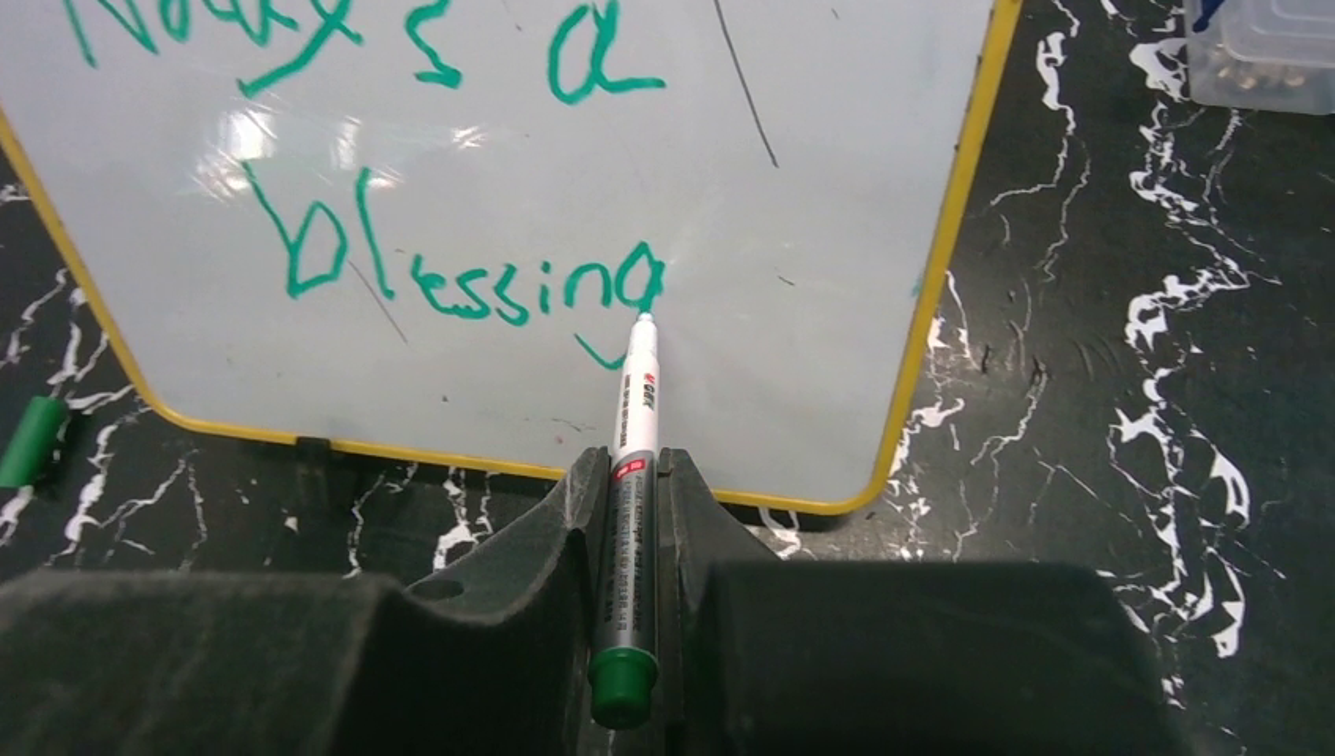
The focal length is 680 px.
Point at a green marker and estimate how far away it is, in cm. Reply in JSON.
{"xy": [30, 448], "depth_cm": 29.8}
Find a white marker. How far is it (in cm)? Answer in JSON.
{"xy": [624, 660], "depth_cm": 9.3}
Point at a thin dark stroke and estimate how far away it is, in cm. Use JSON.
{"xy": [776, 161], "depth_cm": 18.0}
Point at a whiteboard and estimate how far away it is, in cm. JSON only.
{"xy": [381, 196], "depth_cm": 20.7}
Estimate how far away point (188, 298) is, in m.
0.244
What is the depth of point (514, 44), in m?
0.175
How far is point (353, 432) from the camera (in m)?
0.270
